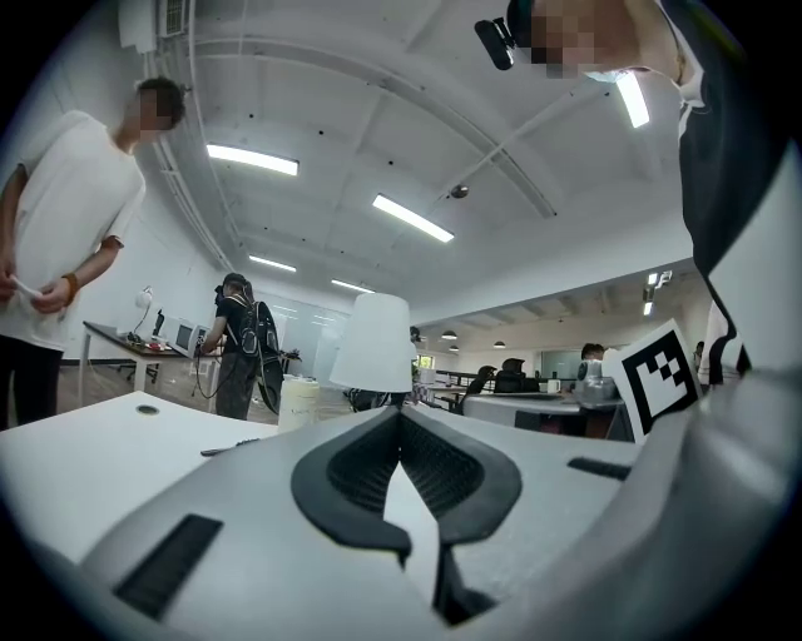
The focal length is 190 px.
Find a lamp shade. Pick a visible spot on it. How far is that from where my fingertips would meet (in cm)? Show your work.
Where the fingertips would meet: pixel (413, 405), depth ≈ 11.0 cm
Lamp shade: pixel (372, 343), depth ≈ 31.3 cm
Ahead = object depth − fingertip depth = 31.3 − 11.0 = 20.3 cm
Right of the fingertips ≈ -5.5 cm
Down from the fingertips ≈ -1.1 cm
Distance = √(ahead² + right² + down²) = √(20.3² + (-5.5)² + (-1.1)²) = 21.1 cm
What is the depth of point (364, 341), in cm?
31.5
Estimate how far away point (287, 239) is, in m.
4.159
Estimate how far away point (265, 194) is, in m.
2.722
